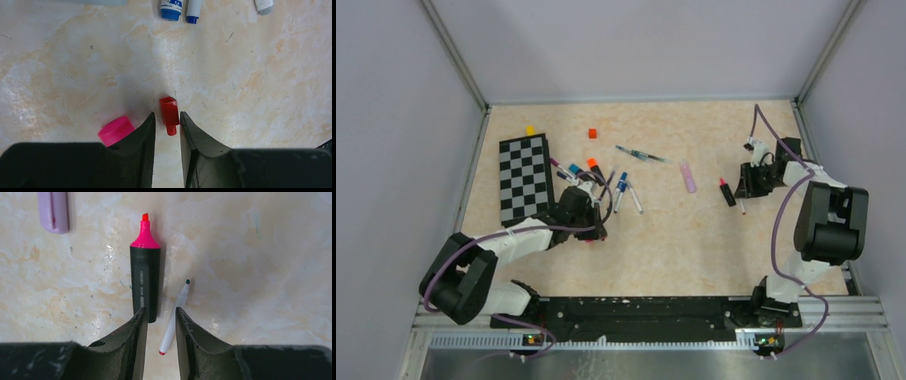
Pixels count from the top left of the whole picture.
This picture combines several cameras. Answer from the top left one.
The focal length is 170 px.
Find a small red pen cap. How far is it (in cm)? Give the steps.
Pixel: (169, 113)
Opposite edges: (167, 96), (173, 135)
Size in the image = √((173 - 167)² + (135 - 96)²) = 39 px
Real size ≈ 3.6 cm
Distance = focal length × real size / size in the image = 170 × 3.6 / 39 = 15.7 cm
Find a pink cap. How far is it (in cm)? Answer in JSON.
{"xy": [116, 130], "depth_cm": 13.1}
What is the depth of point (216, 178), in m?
0.048
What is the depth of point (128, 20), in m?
0.120
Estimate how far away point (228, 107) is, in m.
0.187
